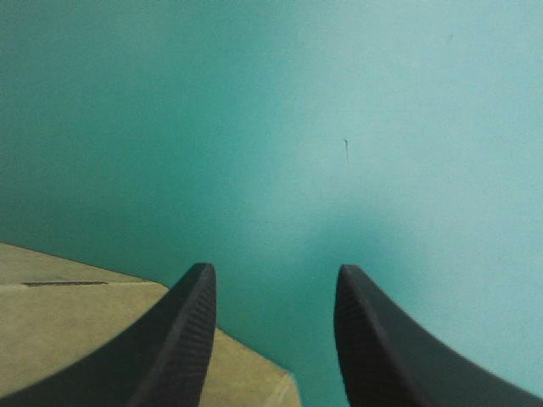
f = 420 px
Prompt: Estimate depth: pixel [179, 58].
[A] 73 cm
[B] 46 cm
[C] 29 cm
[D] 19 cm
Response: C

Prompt: How far is pixel [392, 35] from where the picture was taken?
[A] 46 cm
[B] 141 cm
[C] 81 cm
[D] 26 cm
Response: D

Prompt: I'm wondering how far pixel [392, 35] is from pixel [279, 75].
[A] 7 cm
[B] 15 cm
Response: A

Prompt: what is distance between pixel [179, 58] and pixel [466, 24]
[A] 33 cm
[B] 19 cm
Response: B

